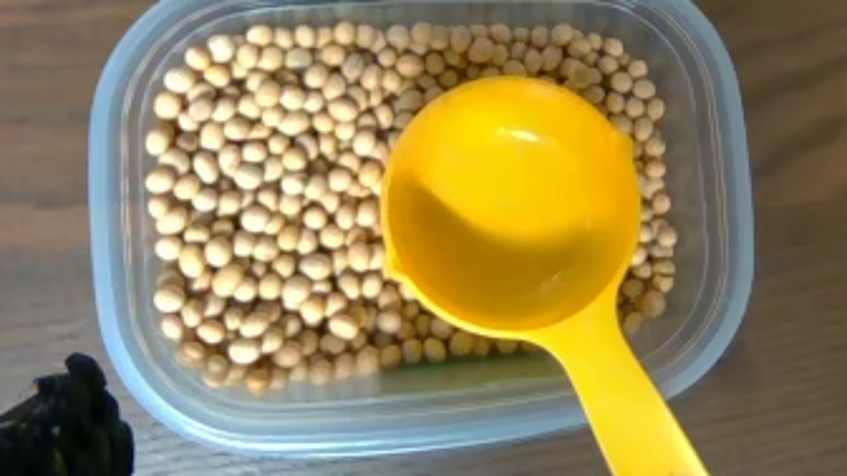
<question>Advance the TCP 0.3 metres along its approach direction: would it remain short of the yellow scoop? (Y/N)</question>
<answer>N</answer>
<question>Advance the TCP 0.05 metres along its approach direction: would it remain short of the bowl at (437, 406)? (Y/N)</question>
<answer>Y</answer>
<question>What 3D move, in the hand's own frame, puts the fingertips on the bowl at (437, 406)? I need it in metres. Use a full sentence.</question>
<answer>The hand-frame displacement from the fingertips to the bowl at (437, 406) is 0.017 metres to the left, 0.077 metres down and 0.084 metres forward.</answer>
